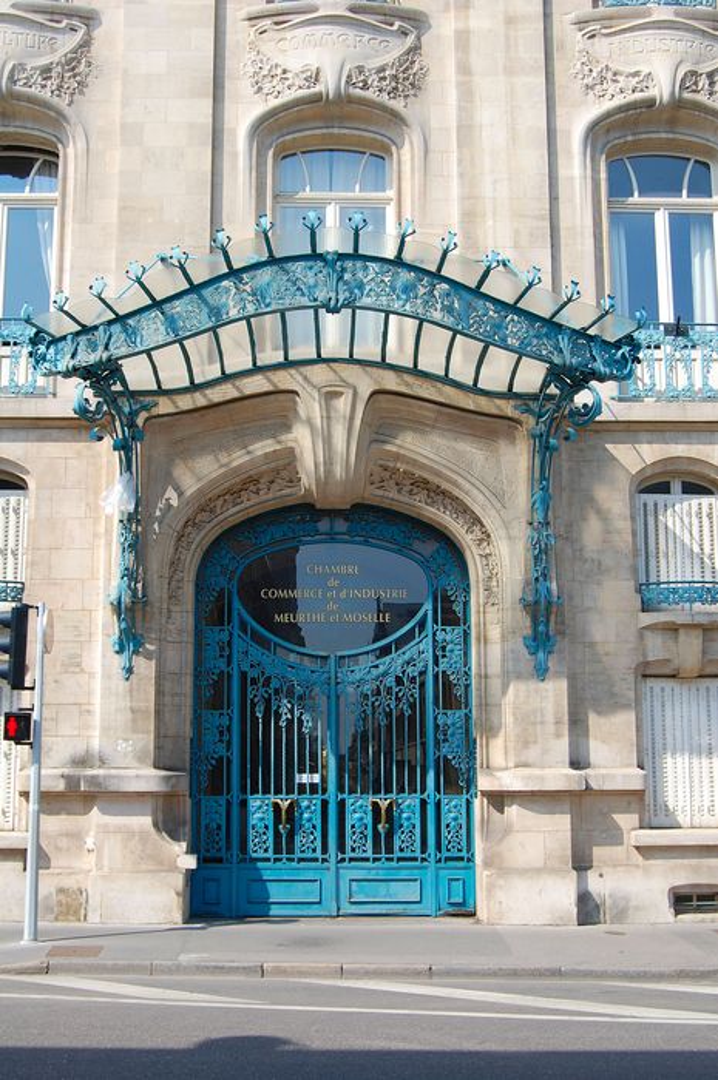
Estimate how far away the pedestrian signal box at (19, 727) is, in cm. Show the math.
Opposite edges: (18, 710), (18, 746)
Real span ≈ 32.5 cm
Span in pixels = 746 - 710 = 36 px
Focal length ≈ 1330 px
Depth = focal length × real span / span in pixels = 1330 × 32.5 / 36 = 1200.7 cm
